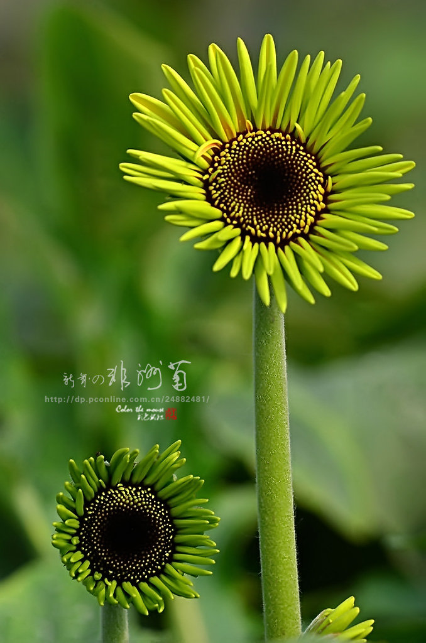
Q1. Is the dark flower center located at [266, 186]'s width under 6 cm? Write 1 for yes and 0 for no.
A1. 1

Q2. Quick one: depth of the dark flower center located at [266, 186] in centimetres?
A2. roughly 25.7 cm

